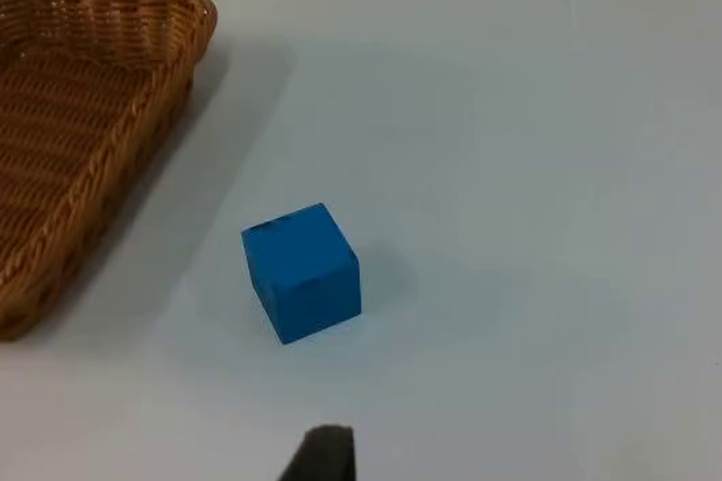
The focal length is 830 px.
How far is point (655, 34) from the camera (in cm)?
64.6
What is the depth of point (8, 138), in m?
0.563
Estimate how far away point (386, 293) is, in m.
0.488
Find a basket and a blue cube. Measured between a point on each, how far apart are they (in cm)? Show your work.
Basket: pixel (75, 60), depth ≈ 61.7 cm
Blue cube: pixel (303, 265), depth ≈ 44.1 cm
Offset in the image plane ≈ 23.8 cm
Depth offset = 61.7 − 44.1 = 17.6 cm
Total distance = √(offset in the image plane² + depth offset²) = √(23.8² + 17.6²) = 29.6 cm
